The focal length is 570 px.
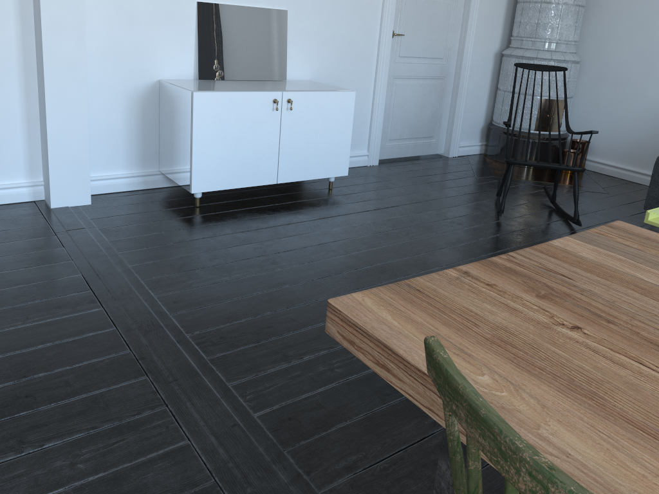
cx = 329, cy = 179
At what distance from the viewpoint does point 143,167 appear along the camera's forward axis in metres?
3.78

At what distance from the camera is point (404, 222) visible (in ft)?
11.8

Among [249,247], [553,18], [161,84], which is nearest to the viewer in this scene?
[249,247]

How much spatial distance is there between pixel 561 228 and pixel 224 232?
219cm

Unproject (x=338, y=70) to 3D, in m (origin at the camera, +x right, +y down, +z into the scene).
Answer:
(0.07, -0.87, 4.51)

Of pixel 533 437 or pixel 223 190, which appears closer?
pixel 533 437

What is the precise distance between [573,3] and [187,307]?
14.5 ft

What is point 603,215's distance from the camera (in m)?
4.11

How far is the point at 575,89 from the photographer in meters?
5.57

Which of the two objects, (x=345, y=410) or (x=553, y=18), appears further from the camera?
(x=553, y=18)

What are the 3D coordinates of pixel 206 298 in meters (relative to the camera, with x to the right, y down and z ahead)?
(-0.53, 0.51, 2.44)

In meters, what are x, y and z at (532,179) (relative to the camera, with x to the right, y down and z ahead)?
(1.78, 0.00, 4.97)

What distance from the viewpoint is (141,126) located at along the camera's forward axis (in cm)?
370

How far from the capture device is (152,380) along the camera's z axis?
1.87 m

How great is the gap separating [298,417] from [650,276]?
1.09m

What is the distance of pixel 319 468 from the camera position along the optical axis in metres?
1.56

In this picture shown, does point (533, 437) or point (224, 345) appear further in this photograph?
point (224, 345)

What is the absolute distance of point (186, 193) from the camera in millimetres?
3789

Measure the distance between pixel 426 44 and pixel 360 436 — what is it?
400cm

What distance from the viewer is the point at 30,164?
337 cm

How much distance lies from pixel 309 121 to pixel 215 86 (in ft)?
13.1

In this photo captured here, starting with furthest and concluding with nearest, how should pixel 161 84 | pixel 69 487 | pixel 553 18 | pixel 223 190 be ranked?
pixel 553 18 → pixel 223 190 → pixel 161 84 → pixel 69 487

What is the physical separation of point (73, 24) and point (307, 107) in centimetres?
146
